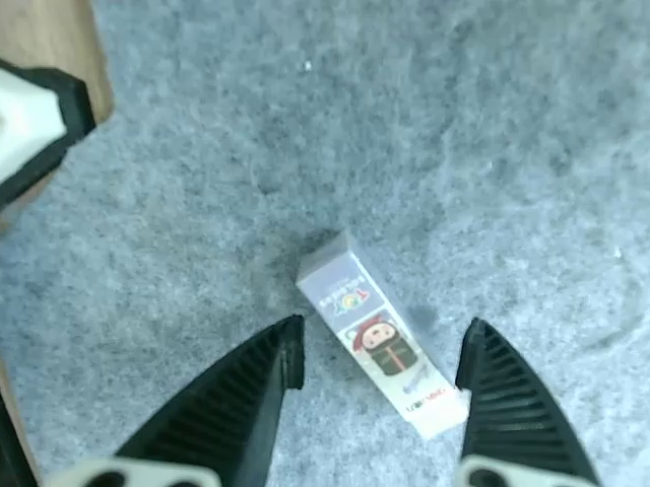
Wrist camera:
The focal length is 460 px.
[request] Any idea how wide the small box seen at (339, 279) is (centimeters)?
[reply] 1.6 centimeters
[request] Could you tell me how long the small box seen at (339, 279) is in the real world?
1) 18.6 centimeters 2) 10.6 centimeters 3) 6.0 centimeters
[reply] 3
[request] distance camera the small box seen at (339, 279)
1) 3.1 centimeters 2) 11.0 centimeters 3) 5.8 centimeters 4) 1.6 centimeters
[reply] 2
